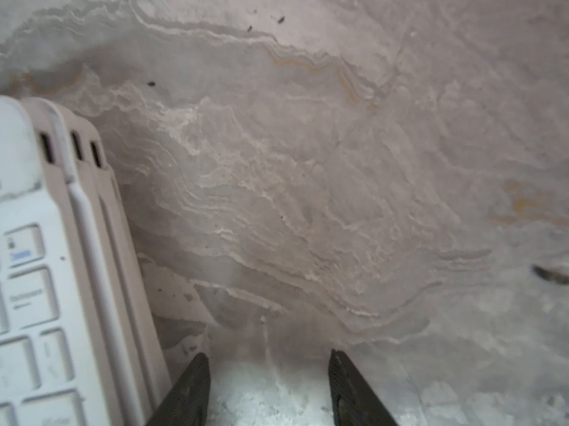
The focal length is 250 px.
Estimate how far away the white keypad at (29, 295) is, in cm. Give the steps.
Actual size: about 1.5 cm
Edge pixels: (24, 274), (36, 324)
Apparent size = sqrt((36 - 24)^2 + (324 - 274)^2) = 51 px
Distance from the camera = focal length * actual size / apparent size = 250 * 1.5 / 51 = 7.4 cm
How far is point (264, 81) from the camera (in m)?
0.10
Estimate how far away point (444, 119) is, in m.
0.09
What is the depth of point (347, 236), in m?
0.10
